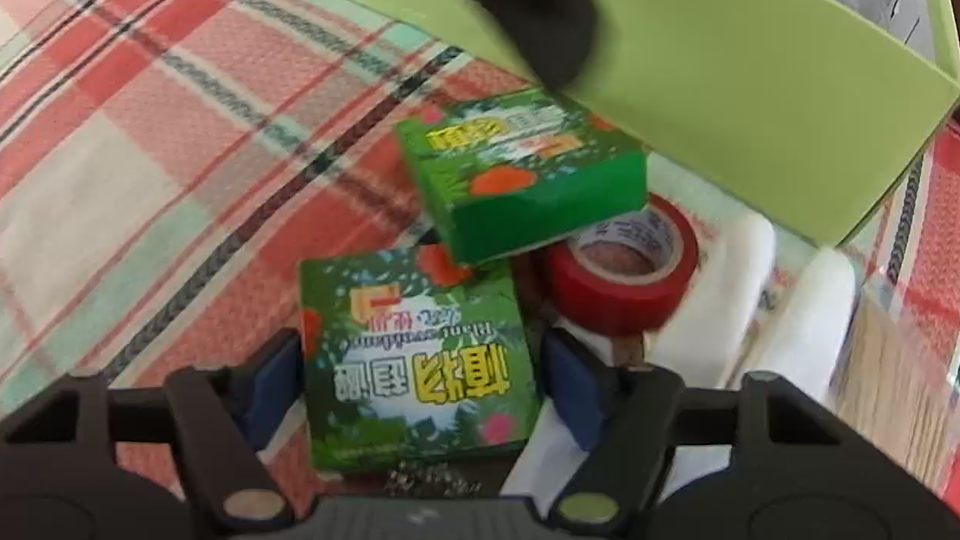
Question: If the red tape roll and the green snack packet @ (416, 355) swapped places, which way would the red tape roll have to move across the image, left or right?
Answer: left

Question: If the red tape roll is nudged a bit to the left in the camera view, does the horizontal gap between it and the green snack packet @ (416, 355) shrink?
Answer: yes

